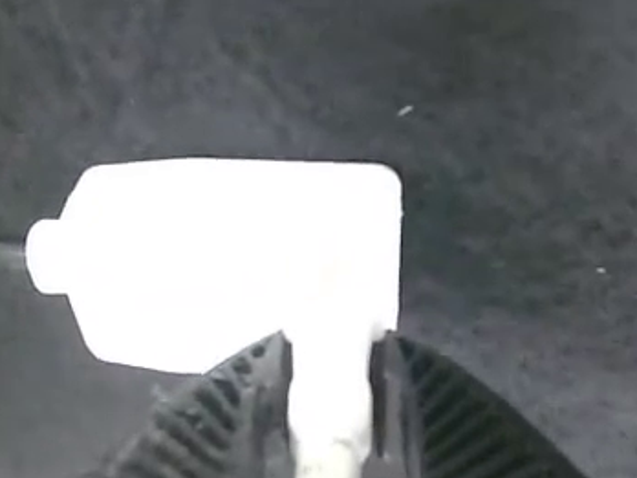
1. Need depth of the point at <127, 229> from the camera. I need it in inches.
5.3 in
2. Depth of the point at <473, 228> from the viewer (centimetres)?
11.8 cm
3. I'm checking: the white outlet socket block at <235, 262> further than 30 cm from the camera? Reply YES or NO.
NO
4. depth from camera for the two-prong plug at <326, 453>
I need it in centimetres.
11.6 cm
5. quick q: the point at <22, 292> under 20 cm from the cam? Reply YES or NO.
YES
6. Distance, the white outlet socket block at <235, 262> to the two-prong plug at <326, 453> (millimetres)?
34 mm
